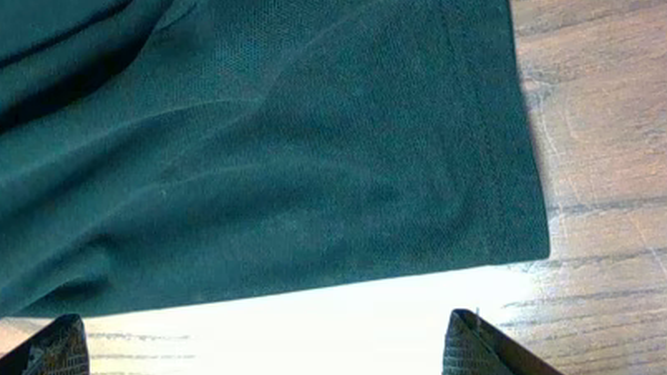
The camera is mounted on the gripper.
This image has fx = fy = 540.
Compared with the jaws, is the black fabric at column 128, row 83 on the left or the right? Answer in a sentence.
The lateral correction needed for the black fabric at column 128, row 83 is to the left.
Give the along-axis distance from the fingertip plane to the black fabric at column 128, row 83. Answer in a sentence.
The forward offset of the black fabric at column 128, row 83 from the gripper's fingertips along the gripper's pointing direction is 5.0 in.
